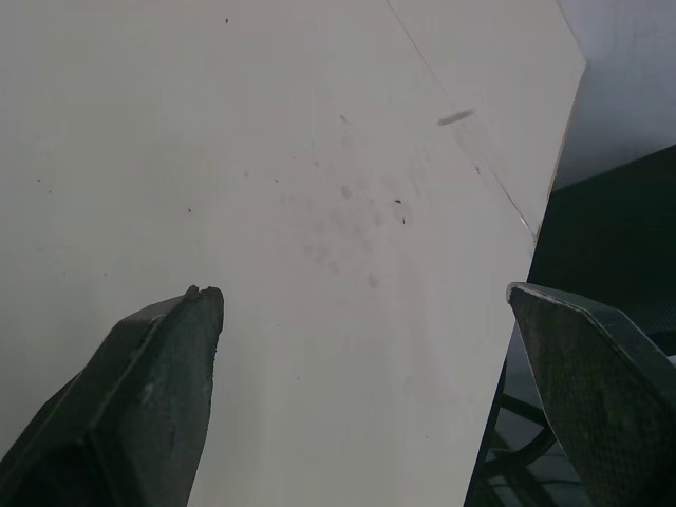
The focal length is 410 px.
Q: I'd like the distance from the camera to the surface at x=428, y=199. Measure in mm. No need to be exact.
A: Approx. 273 mm.
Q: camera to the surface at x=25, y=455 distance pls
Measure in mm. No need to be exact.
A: Approx. 55 mm.
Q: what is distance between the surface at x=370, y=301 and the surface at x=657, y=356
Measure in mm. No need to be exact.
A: Approx. 159 mm.
